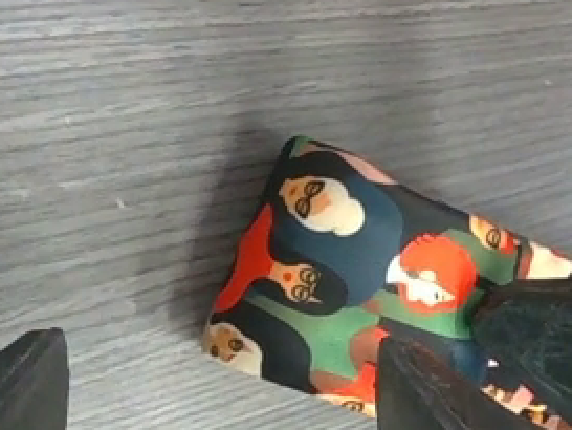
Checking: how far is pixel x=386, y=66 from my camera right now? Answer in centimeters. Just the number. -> 23.3
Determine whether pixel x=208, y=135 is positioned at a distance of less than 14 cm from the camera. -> no
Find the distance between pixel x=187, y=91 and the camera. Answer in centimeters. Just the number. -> 19.9
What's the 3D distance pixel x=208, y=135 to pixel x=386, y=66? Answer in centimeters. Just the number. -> 5.6
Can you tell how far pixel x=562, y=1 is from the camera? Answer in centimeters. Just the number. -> 27.1
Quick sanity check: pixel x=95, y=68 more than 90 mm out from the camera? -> yes
